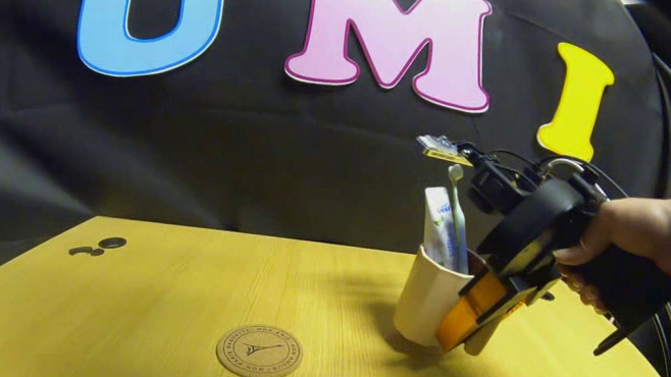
the yellow table near <46, 339> camera range (cm):
19.6
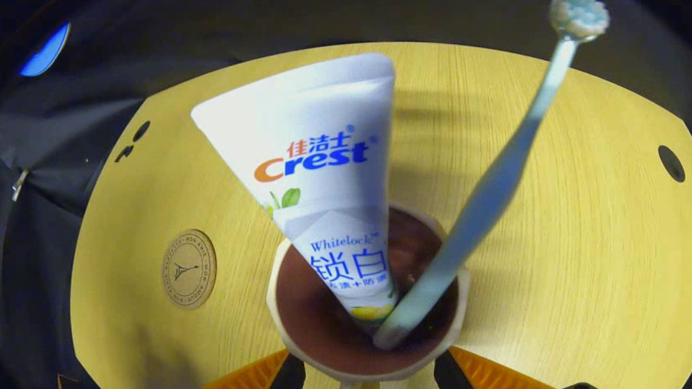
the point at <236, 280> camera range (cm):
21.2
